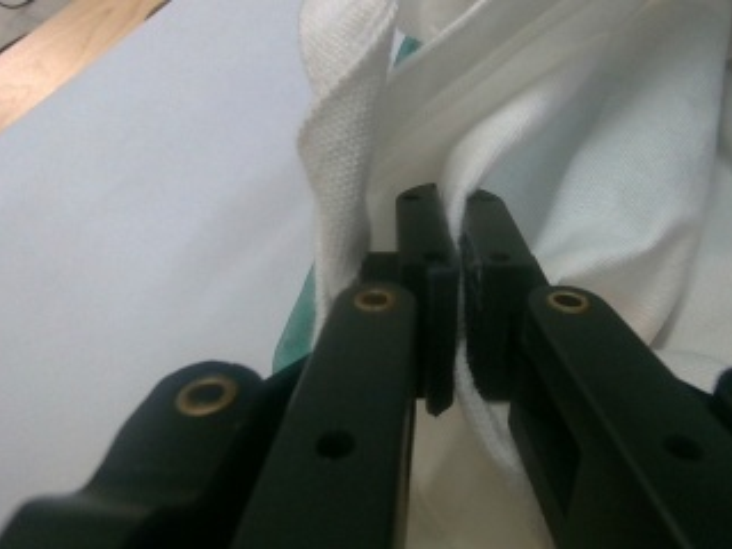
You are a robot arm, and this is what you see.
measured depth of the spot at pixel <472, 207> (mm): 105
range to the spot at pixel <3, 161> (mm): 252
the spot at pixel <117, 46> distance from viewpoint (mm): 280
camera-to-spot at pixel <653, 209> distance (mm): 141
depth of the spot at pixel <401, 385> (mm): 63
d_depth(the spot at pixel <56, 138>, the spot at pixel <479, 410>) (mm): 164
